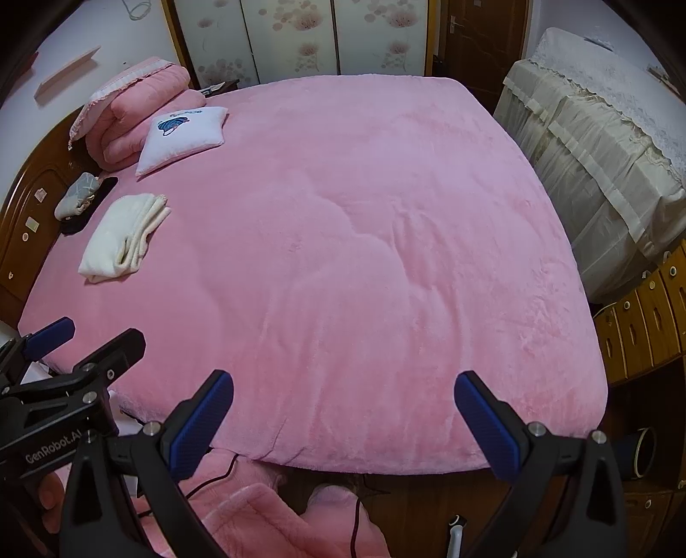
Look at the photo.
The depth at the spot at pixel (247, 211) is 22.9in.
From the viewpoint of this photo, the spot at pixel (186, 272) is 20.2in away.
The distance from the camera to the spot at pixel (351, 241) is 20.4in.
When the spot at pixel (546, 172) and the spot at pixel (423, 243) are compared by distance to the camera, the closer is the spot at pixel (423, 243).
In this image, the depth of the spot at pixel (176, 216) is roughly 23.6in.
From the look of it, the spot at pixel (419, 80) is 39.0in from the camera.
Between the spot at pixel (247, 211) and the spot at pixel (546, 172), the distance is 55.0in.
